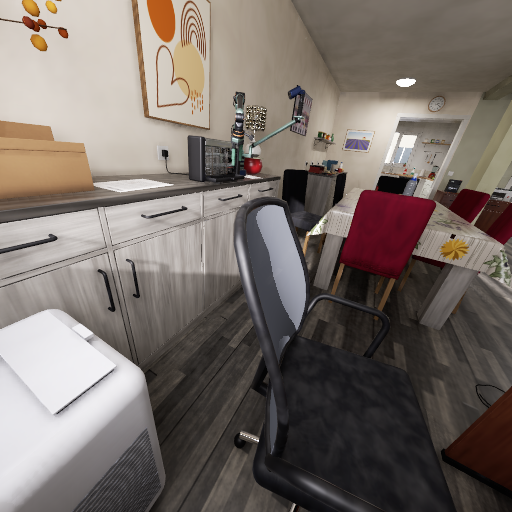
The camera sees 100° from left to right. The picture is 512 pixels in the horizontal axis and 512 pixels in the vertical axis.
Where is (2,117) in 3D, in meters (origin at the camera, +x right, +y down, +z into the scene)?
(-0.921, -0.503, 0.768)

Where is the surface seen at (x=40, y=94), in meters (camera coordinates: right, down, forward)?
(-0.848, -0.636, 0.832)

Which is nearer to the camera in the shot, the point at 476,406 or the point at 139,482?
the point at 139,482

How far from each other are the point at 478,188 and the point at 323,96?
2840 mm

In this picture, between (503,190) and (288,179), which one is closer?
(288,179)

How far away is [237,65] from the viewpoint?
5.648ft

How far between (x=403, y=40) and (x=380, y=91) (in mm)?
2224

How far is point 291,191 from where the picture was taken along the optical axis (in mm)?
2550

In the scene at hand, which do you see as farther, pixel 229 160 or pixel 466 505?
pixel 229 160

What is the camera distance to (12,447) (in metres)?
0.34

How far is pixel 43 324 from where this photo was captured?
545mm

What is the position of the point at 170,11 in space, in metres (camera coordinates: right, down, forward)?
(-0.457, -1.308, 1.130)

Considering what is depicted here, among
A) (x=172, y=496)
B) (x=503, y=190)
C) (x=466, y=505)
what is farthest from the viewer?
(x=503, y=190)

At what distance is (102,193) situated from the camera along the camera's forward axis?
0.78 metres

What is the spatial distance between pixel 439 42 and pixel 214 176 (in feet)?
11.12

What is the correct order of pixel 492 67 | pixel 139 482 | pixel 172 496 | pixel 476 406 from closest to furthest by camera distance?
pixel 139 482 → pixel 172 496 → pixel 476 406 → pixel 492 67

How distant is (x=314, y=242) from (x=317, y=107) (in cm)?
248.5

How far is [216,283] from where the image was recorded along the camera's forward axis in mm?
1569

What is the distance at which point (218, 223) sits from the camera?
4.486ft

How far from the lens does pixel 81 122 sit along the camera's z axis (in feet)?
3.17

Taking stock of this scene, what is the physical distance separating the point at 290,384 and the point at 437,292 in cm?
160.1

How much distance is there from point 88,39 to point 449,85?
5.41 m

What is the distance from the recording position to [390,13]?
212.6cm
